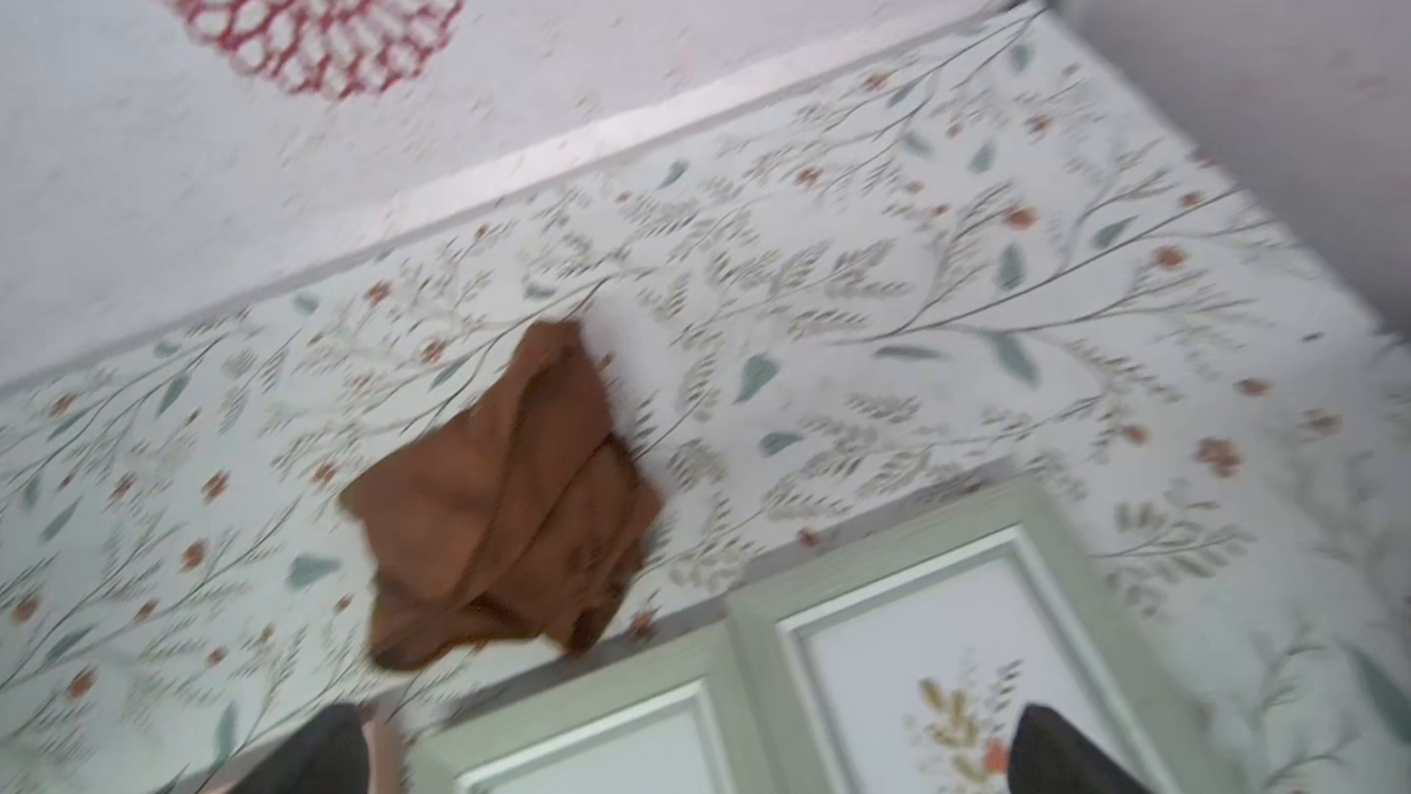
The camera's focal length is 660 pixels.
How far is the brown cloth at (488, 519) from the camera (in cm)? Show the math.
Real size: about 13.7 cm
Edge pixels: (376, 573), (628, 453)
Size in pixels = sqrt((628 - 376)^2 + (573 - 453)^2) = 279 px
Depth = focal length * real size / size in pixels = 660 * 13.7 / 279 = 32.4 cm
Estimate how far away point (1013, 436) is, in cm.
31.2
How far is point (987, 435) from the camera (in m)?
0.316
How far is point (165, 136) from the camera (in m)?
0.427
